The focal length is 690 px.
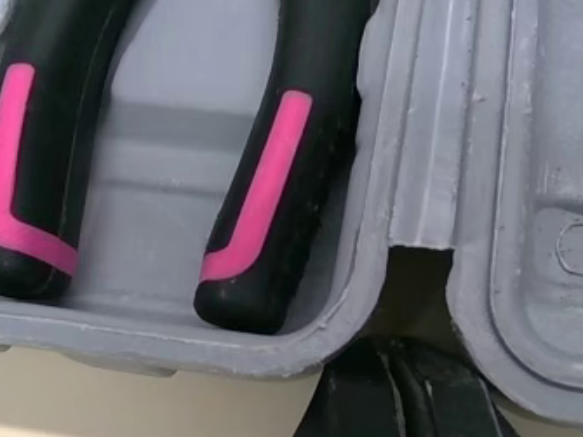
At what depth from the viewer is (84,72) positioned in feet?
0.355

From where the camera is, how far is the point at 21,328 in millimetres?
86

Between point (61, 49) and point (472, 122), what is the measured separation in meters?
0.061

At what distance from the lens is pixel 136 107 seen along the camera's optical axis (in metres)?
0.115

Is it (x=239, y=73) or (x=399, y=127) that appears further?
(x=239, y=73)

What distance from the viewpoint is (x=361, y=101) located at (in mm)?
98

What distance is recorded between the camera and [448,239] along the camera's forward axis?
0.271 feet

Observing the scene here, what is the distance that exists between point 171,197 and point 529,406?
0.208 ft

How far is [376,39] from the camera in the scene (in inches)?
3.89

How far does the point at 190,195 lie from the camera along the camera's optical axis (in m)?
0.110

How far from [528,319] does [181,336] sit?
4.2 centimetres

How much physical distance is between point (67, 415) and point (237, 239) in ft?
0.147

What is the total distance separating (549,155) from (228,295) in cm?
5.2

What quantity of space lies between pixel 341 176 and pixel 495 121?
0.90 inches

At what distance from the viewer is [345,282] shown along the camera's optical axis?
0.083 m

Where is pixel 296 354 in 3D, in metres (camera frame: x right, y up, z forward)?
(0.001, -0.016, 0.078)

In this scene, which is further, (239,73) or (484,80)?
(239,73)

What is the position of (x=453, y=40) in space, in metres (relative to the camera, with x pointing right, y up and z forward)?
(0.022, 0.024, 0.094)

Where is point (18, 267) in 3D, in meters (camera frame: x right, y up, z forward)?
(-0.037, -0.007, 0.094)

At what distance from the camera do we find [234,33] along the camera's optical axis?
117 mm

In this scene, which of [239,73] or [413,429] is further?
[239,73]
